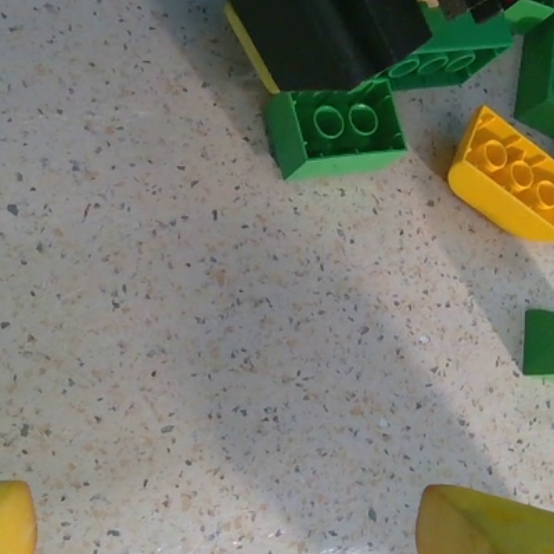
Prompt: If you kept only the pixel columns with index above width / 2, would the yellow rectangular plastic brick at column 502, row 173 still be visible?
Response: yes

Prompt: If a detector's box for the yellow rectangular plastic brick at column 502, row 173 landed squarely on the small green brick at column 326, row 135, is the box displaced to the left or right of where it belongs?
Response: left

